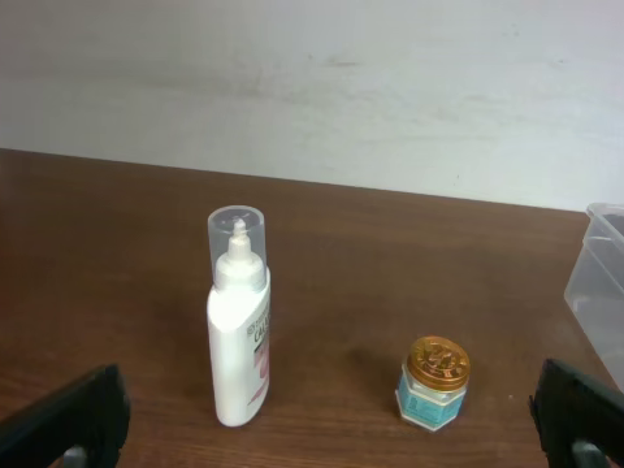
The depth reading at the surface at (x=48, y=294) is 15 in.
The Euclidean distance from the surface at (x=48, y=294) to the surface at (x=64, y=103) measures 15 in.
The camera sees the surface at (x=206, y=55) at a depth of 23 in.
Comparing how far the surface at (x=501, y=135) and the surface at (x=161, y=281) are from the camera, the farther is the surface at (x=501, y=135).
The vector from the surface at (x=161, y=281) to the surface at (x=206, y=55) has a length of 13 in.
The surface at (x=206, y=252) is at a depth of 18 in.
